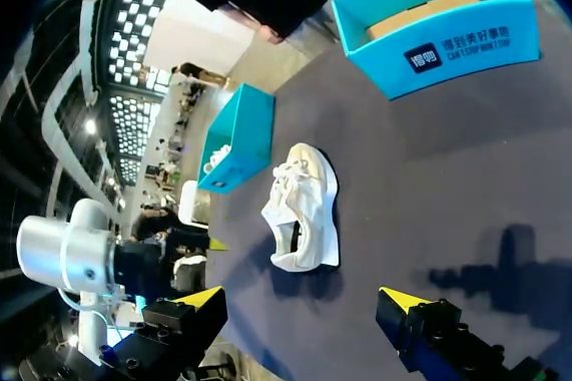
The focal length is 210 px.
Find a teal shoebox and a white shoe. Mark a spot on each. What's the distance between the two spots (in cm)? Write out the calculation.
Teal shoebox: at (242, 125), depth ≈ 59.4 cm
White shoe: at (299, 209), depth ≈ 36.9 cm
Offset across the image ≈ 32.0 cm
Depth offset = 59.4 - 36.9 = 22.5 cm
Distance = √(offset across the image² + depth offset²) = √(32.0² + 22.5²) = 39.1 cm
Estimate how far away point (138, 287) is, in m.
0.22
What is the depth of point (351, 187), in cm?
40.2
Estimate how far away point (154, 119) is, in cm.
590.1
